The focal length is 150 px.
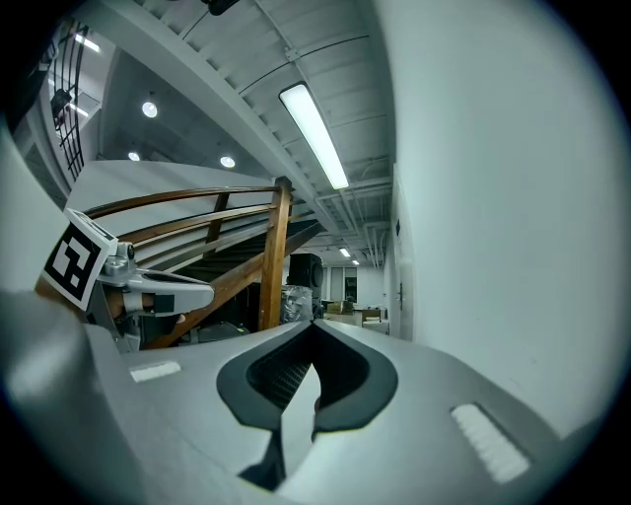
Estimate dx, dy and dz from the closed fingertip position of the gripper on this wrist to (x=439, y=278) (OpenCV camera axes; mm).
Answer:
(516, 64, 398)

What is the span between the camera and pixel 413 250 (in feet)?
2.967

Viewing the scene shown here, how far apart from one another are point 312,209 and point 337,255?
1875mm

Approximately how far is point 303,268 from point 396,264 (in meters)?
1.517

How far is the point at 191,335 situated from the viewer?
0.671 metres

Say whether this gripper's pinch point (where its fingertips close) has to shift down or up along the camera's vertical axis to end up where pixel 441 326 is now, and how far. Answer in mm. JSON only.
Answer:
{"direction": "down", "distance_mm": 247}

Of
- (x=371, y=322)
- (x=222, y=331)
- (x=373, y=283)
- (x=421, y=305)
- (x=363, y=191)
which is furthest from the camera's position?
(x=373, y=283)

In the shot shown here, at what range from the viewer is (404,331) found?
127.0 cm

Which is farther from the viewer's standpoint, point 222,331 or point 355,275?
point 355,275

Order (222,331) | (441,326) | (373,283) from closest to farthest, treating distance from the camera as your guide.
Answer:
(441,326) < (222,331) < (373,283)

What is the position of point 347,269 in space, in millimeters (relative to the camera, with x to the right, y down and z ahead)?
(930, 571, 4281)

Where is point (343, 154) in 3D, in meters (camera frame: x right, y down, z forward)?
(0.311, -1.078, 1.484)

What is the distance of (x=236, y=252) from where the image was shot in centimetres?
174.6

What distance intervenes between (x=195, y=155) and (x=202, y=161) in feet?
0.543

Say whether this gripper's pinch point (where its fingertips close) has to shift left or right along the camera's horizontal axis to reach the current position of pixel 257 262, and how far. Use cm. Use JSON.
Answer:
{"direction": "left", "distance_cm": 53.5}

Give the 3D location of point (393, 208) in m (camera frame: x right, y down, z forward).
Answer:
(0.931, -0.499, 1.621)

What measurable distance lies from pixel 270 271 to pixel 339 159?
120.0 cm

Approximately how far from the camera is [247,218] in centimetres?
270.5

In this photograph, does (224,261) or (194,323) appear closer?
(194,323)

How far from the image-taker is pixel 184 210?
1689 millimetres

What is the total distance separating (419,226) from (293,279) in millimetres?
2218

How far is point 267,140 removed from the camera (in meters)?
1.163

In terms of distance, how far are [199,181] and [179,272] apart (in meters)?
1.412

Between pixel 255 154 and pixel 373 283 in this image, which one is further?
pixel 373 283

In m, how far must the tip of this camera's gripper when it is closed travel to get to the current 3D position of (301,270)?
2.521

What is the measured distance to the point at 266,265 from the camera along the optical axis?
4.454 feet

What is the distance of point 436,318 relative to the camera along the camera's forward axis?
0.503m
